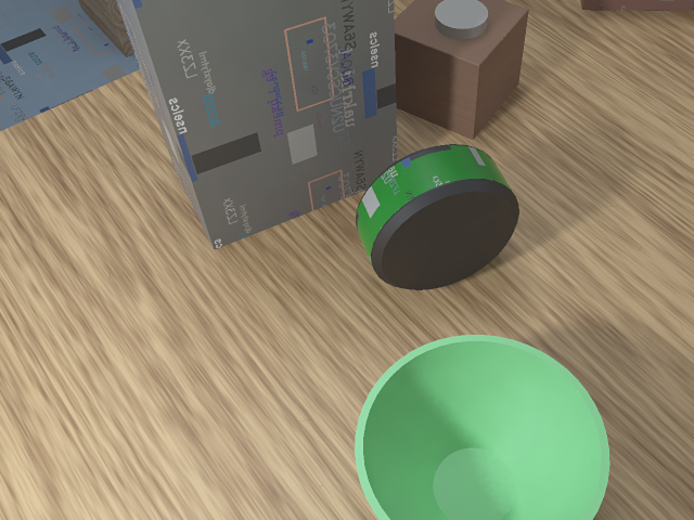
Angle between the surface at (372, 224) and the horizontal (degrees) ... 65°
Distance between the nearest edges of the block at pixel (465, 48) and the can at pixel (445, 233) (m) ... 0.076 meters
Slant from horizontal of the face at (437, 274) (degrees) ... 90°
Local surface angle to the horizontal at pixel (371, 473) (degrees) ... 70°
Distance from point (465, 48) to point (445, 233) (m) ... 0.142 meters
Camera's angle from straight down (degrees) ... 38°
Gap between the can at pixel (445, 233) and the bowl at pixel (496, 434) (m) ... 0.060 meters
